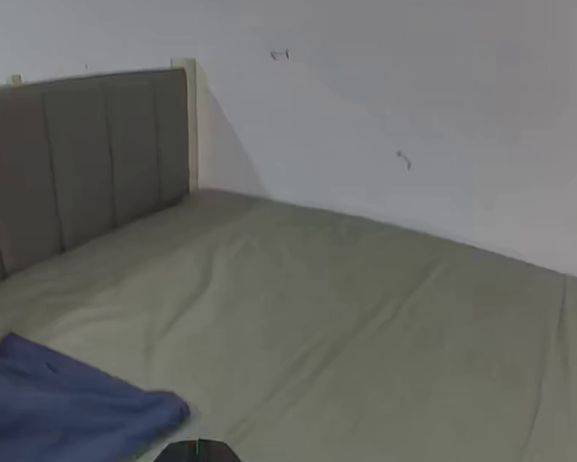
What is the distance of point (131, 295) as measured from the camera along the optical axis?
25.02 inches

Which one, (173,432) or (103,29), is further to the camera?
(103,29)

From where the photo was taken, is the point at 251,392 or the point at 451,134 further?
the point at 451,134

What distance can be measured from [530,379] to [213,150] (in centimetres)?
97.3

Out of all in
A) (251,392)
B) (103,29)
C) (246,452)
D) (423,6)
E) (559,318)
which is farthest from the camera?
(103,29)

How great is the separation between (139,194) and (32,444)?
2.369 ft

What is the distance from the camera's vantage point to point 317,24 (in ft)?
3.098

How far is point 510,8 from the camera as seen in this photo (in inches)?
29.88

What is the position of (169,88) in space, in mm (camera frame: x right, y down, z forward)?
(-297, -377, 1018)

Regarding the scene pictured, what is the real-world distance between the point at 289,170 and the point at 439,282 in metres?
0.512

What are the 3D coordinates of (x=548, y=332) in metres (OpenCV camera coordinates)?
(0.463, 0.160, 0.636)

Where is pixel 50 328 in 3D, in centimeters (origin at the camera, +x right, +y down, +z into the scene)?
(-34.6, 14.1, 52.7)

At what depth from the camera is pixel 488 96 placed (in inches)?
33.41

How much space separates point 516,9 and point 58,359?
1077 millimetres

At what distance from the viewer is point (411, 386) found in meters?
0.497

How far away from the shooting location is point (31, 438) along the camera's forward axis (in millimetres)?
341

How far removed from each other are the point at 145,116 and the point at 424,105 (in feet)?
2.153

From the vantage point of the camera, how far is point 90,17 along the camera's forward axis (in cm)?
117.6

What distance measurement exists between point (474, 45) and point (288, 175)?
57.5 cm

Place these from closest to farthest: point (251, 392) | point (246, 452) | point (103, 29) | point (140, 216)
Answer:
1. point (246, 452)
2. point (251, 392)
3. point (140, 216)
4. point (103, 29)

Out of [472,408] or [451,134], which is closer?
[472,408]

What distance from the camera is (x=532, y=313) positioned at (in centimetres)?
69.0

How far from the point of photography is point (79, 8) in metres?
1.177
